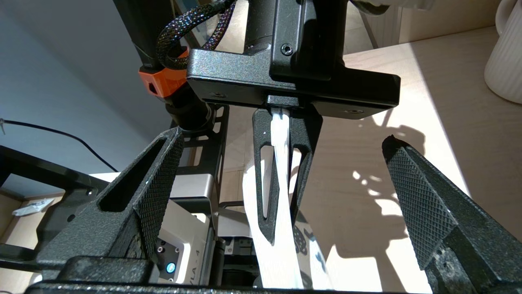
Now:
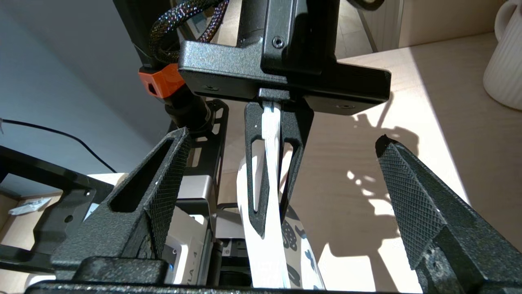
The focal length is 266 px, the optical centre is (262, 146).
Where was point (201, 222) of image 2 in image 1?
[203, 220]
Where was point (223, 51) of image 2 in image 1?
moved
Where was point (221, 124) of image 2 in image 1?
[221, 123]
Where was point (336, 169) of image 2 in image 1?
[339, 167]
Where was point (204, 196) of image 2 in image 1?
[205, 194]
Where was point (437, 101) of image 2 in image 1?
[438, 96]
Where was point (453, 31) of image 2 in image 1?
[453, 26]
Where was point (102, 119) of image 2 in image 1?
[104, 119]
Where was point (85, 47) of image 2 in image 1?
[86, 47]
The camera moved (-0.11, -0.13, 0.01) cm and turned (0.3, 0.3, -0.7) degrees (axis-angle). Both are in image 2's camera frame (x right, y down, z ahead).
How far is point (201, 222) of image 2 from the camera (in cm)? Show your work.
Match in image 1: (203, 220)
Lens distortion: small
Without the rotation = (203, 220) rotated by (-0.3, -0.3, 0.7) degrees = (201, 221)
Parallax in y = 221 − 222 = -1 px, too small to triangulate
Depth by eye ≈ 50.3 cm
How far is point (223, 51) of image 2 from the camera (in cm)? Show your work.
Match in image 1: it moved, so can't triangulate
Depth by eye ≈ 15.2 cm
